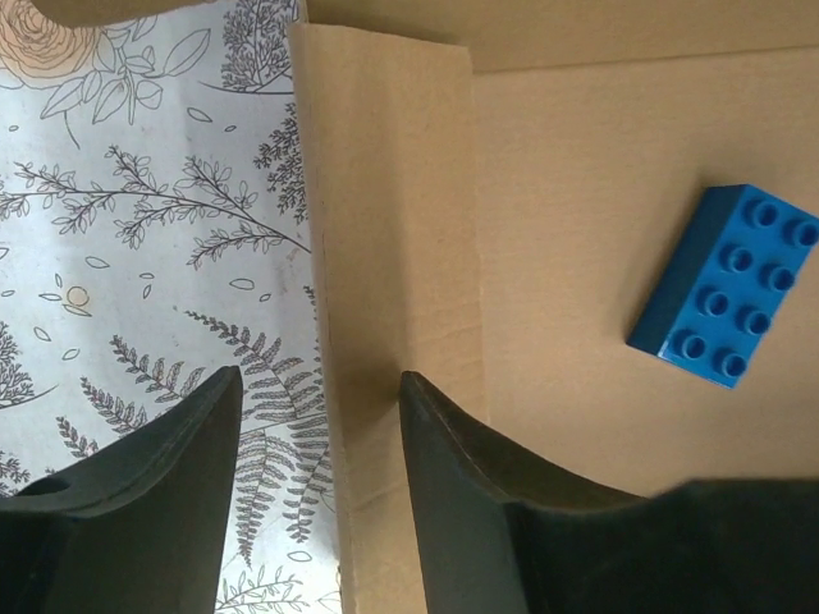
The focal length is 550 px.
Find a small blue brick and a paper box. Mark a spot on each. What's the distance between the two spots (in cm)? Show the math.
Small blue brick: at (749, 239), depth ≈ 18.1 cm
Paper box: at (515, 150), depth ≈ 19.1 cm
Difference across the image ≈ 8.2 cm
Depth difference = 19.1 − 18.1 = 1.0 cm
Distance = √(difference across the image² + depth difference²) = √(8.2² + 1.0²) = 8.3 cm
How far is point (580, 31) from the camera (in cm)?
17.5
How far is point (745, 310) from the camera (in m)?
0.18
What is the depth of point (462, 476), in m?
0.08
